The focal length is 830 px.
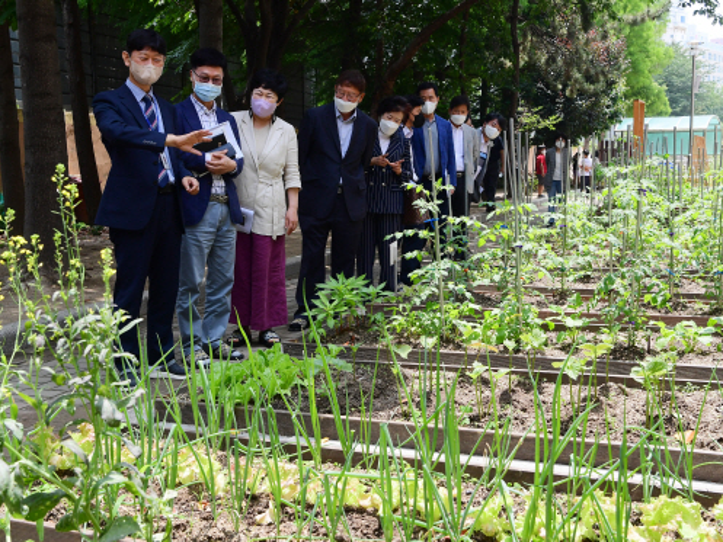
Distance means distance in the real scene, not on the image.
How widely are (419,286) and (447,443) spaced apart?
8.93 ft

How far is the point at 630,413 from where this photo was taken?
11.1 ft

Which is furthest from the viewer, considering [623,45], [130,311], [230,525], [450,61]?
[623,45]

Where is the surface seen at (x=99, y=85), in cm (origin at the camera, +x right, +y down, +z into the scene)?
(-644, -459, 2078)

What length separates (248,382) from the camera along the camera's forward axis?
10.6 ft

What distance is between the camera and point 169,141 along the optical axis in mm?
4266

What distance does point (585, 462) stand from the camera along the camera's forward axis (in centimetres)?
291

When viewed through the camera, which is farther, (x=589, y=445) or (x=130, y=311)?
(x=130, y=311)

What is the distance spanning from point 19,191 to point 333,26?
6.89 metres

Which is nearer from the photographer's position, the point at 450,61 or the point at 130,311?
the point at 130,311

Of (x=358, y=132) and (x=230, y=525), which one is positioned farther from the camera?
(x=358, y=132)

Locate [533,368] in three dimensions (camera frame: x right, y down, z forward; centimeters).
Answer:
(85, 48, 409)

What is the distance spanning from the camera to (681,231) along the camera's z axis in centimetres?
730

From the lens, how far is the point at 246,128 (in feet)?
17.6

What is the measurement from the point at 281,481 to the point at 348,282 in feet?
6.89

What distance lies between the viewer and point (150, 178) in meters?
4.44

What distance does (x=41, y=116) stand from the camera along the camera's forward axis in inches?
308

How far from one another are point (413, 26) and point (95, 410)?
15.2 meters

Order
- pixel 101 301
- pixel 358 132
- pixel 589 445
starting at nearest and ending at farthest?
1. pixel 589 445
2. pixel 358 132
3. pixel 101 301

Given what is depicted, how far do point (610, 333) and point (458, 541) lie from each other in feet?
6.93

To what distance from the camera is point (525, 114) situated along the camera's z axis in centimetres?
2382

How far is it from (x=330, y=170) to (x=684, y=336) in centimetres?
301

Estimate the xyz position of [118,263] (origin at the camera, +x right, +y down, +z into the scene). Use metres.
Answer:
(-1.28, -0.04, 4.46)
